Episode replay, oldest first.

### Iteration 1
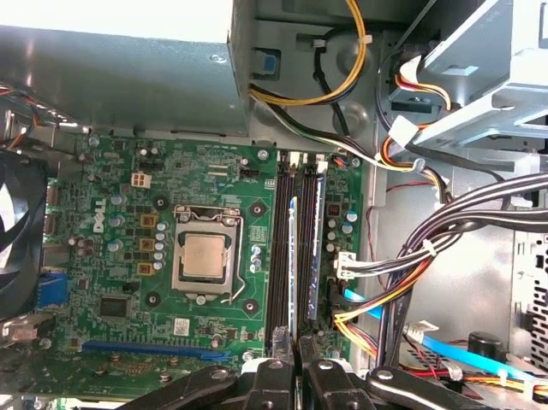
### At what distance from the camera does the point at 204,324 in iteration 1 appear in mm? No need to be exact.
262

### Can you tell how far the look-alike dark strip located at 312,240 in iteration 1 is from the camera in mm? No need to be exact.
254


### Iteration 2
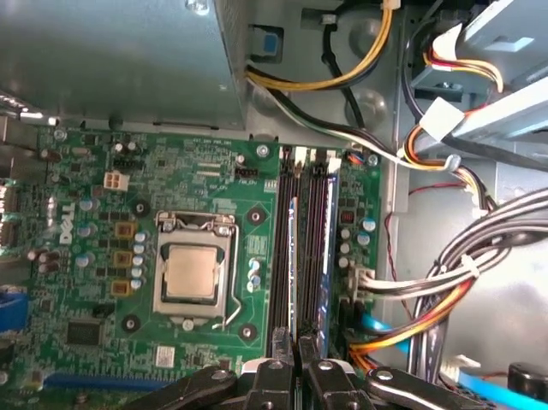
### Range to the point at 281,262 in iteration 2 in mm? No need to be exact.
218

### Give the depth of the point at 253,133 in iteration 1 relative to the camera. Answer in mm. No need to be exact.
279

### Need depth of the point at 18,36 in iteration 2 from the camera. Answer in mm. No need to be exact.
122

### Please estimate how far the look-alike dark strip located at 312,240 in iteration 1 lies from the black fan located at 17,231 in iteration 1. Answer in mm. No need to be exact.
190

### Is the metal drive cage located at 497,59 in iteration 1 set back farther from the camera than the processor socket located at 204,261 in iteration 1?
no

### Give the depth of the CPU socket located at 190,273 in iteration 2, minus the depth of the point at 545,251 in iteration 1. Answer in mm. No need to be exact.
-53

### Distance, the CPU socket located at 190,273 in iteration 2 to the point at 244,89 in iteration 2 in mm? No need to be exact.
119

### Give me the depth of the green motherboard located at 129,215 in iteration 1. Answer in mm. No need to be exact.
263

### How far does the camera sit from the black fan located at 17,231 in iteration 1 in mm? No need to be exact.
200

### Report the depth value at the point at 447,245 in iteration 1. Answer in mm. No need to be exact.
209

